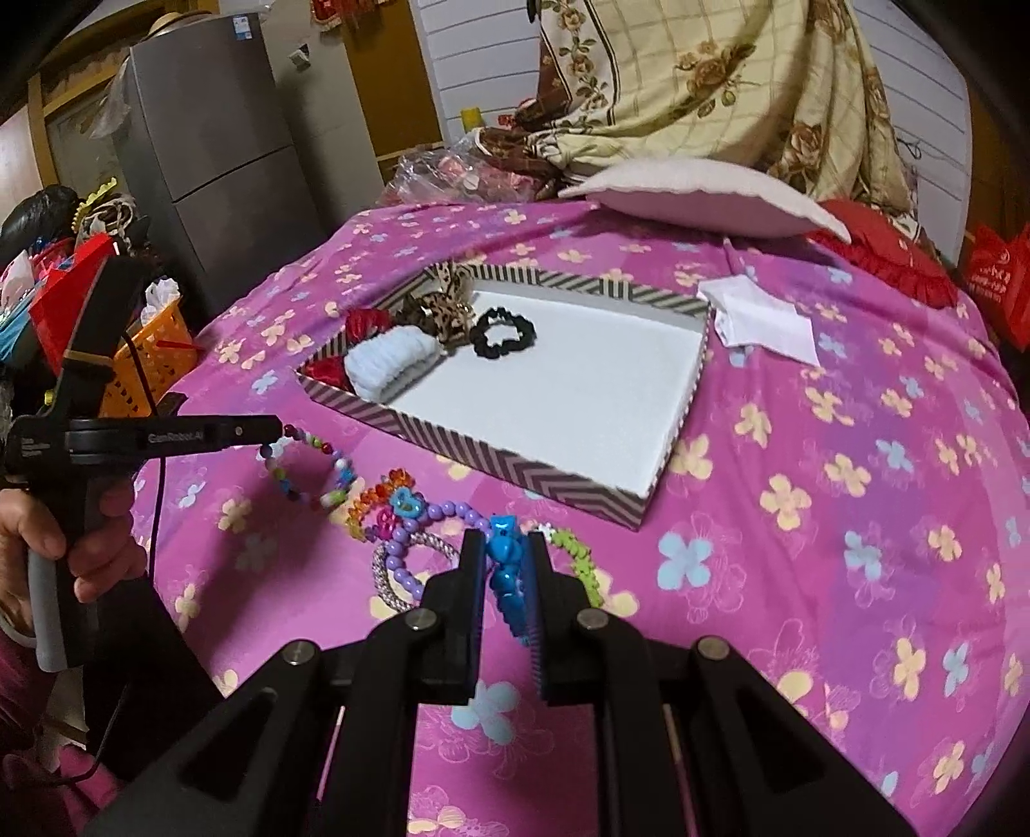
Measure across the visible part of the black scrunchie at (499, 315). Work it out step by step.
Real size ≈ 6.2 cm
Edge pixels: (470, 341), (530, 321)
Apparent size = √((530 − 470)² + (341 − 321)²) = 63 px
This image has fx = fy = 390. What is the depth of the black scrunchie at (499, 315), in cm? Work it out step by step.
Depth = focal length × real size ÷ apparent size = 390 × 6.2 ÷ 63 = 38.4 cm
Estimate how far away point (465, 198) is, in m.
0.848
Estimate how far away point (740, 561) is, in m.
0.190
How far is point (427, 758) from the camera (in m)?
0.151
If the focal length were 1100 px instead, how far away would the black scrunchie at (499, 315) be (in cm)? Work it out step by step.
Depth = focal length × real size ÷ apparent size = 1100 × 6.2 ÷ 63 = 108.3 cm
